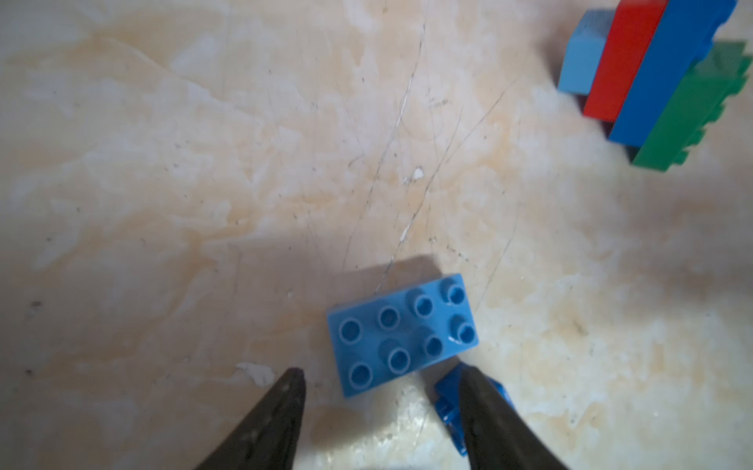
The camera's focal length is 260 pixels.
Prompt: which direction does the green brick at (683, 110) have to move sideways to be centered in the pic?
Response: left

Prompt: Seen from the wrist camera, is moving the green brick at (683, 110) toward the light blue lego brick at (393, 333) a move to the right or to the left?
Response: left

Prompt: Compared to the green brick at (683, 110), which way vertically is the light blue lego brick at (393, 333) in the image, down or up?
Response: down

